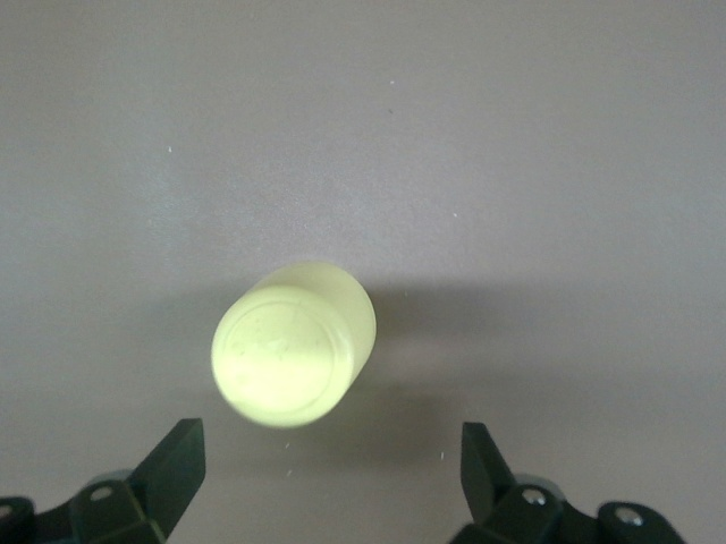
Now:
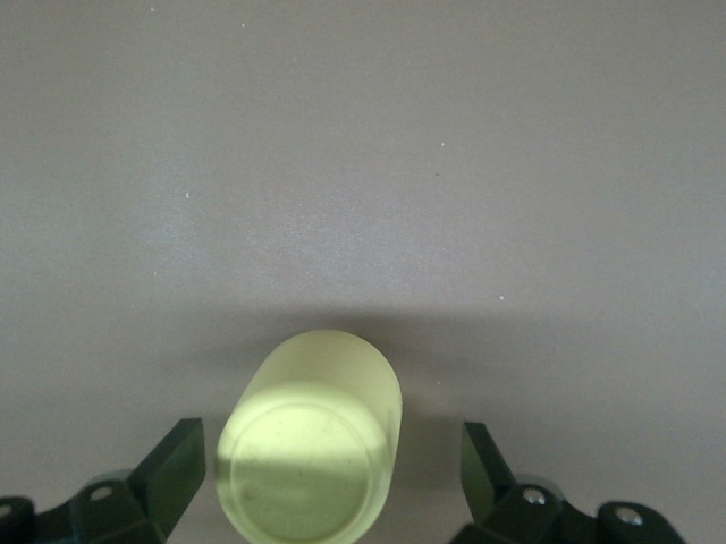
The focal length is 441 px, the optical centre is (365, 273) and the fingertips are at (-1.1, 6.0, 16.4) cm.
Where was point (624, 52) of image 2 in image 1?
out of view
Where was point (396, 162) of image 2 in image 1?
[352, 103]
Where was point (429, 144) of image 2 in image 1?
[380, 84]
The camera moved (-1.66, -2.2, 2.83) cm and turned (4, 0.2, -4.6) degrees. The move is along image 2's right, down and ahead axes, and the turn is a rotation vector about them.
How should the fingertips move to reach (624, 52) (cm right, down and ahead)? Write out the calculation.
Match in image 1: out of view, so can't triangulate
Depth by eye ≈ 22.3 cm
Right of the camera ≈ 13.3 cm
Down from the camera ≈ -11.4 cm
From the fingertips = (right, down, depth) - fingertips = (13.3, -11.4, 22.3) - (-1.1, 6.0, 16.4) = (14.4, -17.4, 5.9) cm
Is that point where the fingertips would close? no
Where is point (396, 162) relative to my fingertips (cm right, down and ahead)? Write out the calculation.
Match in image 1: (352, 103)
Lens distortion: small
Corrected for the turn = (352, 103) rotated by (-4, -0.2, 4.6) degrees = (363, 137)
Shift in x = 363 - 396 = -33 px
Pixels from centre = 363 - 365 = -2 px
Depth = (focal length * move right - pixels from centre * move ahead) / shift = (441 * (-1.66) - (-2) * 2.83) / (-33) = (-732.06 - (-5.66)) / (-33) = -726.4 / (-33) = 22.0 cm
Right of the camera = (x - centre x) * depth / focal length = (396 - 365) * 22.0 / 441 = 1.5 cm
Down from the camera = (y - centre y) * depth / focal length = (162 - 273) * 22.0 / 441 = -5.5 cm
From the fingertips = (right, down, depth) - fingertips = (1.5, -5.5, 22.0) - (-1.1, 6.0, 16.4) = (2.6, -11.5, 5.6) cm
Is that point where the fingertips would close? no
